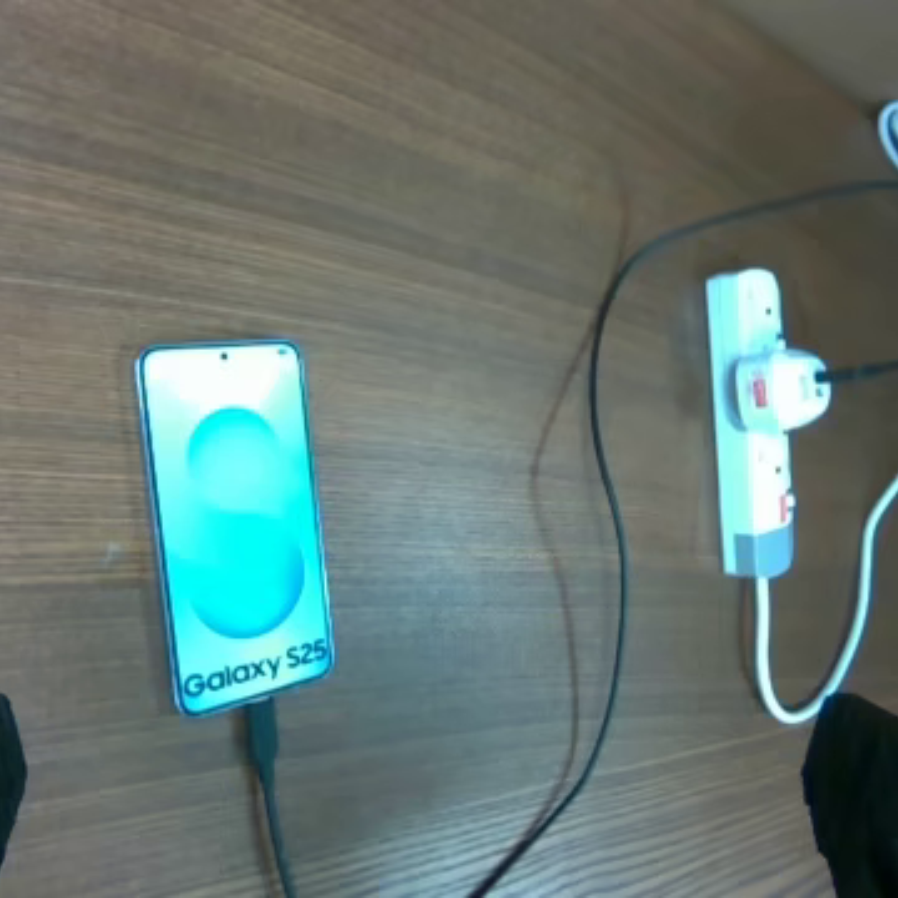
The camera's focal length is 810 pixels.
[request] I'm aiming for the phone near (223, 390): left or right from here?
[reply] left
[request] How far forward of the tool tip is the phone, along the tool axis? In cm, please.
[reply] 23.4
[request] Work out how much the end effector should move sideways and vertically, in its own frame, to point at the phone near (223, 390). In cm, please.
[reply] 8.0 to the left, 5.0 down
